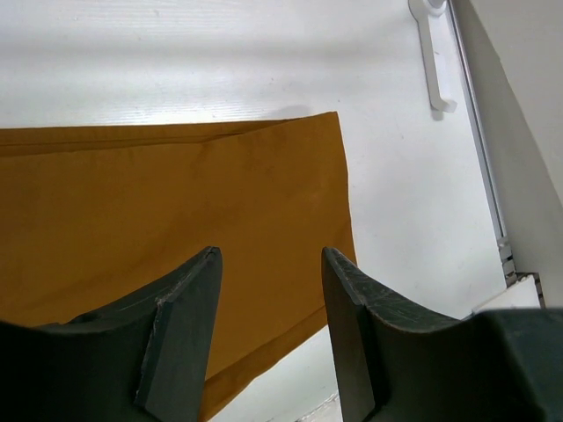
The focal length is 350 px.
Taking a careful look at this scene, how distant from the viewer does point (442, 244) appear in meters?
0.550

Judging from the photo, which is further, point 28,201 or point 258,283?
point 258,283

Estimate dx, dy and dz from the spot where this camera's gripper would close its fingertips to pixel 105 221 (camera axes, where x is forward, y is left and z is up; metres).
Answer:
(0.171, 0.162, 0.011)

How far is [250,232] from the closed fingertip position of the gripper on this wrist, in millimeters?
237

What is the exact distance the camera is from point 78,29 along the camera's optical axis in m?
0.330

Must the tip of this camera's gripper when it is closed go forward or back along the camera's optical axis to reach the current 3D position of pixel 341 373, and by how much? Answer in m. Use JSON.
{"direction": "back", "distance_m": 0.047}

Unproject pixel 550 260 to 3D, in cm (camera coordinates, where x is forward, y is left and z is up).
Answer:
(64.1, -50.1, -8.4)

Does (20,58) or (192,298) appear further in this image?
(20,58)

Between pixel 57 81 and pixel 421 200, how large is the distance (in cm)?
49.0

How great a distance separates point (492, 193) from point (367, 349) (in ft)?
2.283

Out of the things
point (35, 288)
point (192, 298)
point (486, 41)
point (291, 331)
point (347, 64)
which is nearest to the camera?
point (192, 298)

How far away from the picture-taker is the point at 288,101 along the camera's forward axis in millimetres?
436

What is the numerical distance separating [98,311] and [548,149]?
734 millimetres

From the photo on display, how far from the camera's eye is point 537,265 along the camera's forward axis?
0.659m

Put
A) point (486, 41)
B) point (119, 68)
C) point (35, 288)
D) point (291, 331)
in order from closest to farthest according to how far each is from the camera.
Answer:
1. point (35, 288)
2. point (119, 68)
3. point (291, 331)
4. point (486, 41)

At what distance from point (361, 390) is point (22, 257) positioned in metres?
0.320

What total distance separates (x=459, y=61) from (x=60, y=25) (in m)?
0.626

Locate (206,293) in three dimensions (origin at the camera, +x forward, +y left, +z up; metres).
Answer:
(0.122, 0.028, -0.027)

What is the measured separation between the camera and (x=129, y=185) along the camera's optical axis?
0.334 m

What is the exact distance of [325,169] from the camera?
0.420 meters

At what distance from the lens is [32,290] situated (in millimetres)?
289

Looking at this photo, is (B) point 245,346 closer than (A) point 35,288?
No

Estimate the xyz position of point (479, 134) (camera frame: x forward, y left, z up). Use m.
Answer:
(0.646, -0.370, 0.153)

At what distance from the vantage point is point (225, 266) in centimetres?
36.9

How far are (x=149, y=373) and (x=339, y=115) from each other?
45.0 centimetres

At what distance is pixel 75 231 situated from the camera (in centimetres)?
30.9

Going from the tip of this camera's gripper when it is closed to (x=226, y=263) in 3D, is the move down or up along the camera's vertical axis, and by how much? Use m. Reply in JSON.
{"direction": "down", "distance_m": 0.034}
